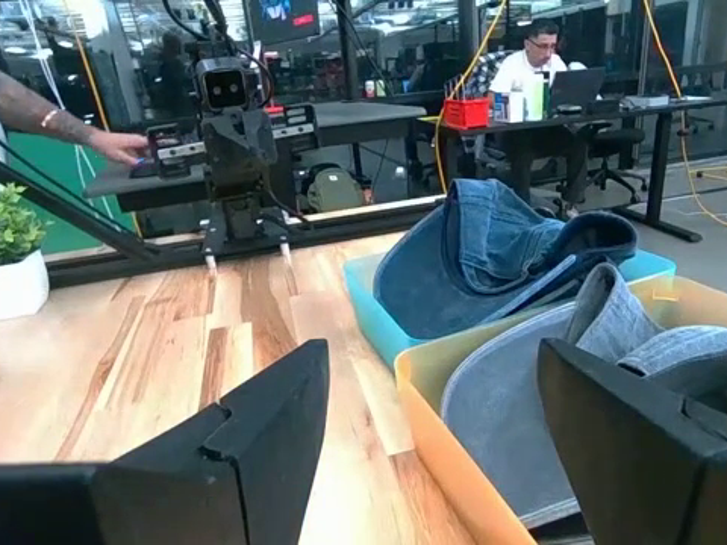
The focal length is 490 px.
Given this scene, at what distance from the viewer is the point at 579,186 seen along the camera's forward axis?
10.629ft

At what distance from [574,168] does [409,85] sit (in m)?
1.486

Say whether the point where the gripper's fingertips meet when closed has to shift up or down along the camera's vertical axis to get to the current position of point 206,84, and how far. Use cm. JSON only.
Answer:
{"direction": "up", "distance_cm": 22.2}

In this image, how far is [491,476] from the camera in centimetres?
26.6

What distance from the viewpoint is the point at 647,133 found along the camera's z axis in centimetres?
351.6

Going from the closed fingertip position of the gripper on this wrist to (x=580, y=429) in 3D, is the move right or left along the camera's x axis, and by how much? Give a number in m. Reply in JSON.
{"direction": "right", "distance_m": 0.021}

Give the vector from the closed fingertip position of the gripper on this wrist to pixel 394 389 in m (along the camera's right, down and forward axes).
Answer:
(0.008, 0.077, 0.290)

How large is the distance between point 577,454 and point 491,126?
245.2cm

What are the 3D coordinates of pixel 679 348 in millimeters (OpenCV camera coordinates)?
(190, 46, 281)

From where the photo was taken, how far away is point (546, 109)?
2.468 metres

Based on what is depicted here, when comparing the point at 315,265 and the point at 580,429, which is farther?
the point at 315,265

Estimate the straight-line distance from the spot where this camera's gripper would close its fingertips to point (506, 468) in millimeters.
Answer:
194

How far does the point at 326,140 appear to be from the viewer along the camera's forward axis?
1187 mm

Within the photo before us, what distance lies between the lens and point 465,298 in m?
0.442

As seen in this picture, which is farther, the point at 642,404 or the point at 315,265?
the point at 315,265

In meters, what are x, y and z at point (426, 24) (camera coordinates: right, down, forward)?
(0.485, -1.898, 3.730)

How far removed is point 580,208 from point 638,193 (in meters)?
0.591

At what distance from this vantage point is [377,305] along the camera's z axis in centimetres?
41.8

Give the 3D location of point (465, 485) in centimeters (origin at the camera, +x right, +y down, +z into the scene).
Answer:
(5.4, 11.2, 25.5)

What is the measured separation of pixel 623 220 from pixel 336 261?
0.400 metres

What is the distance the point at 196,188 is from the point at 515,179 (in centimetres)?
248.9

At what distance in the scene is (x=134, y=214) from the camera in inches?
44.75

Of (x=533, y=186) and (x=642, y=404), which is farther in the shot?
(x=533, y=186)

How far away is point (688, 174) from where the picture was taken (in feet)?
13.244

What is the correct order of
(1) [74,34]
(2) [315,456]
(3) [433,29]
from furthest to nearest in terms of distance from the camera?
(3) [433,29], (1) [74,34], (2) [315,456]

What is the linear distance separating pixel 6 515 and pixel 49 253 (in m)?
0.883

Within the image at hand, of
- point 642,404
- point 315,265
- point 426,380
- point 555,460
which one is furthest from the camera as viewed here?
point 315,265
